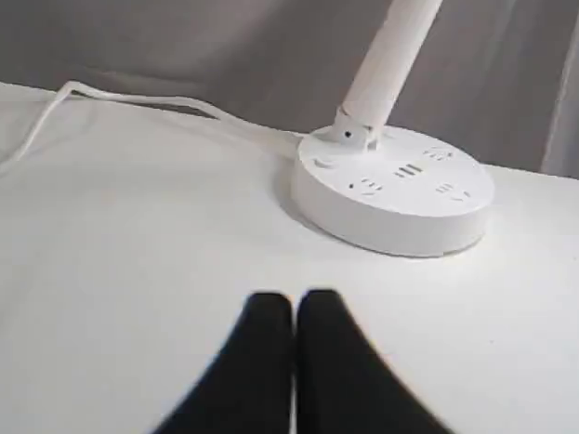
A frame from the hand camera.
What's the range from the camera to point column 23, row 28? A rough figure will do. 1522 mm.
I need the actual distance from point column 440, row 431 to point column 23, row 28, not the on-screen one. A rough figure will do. 1571 mm.
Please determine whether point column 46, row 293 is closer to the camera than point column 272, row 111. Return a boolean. True
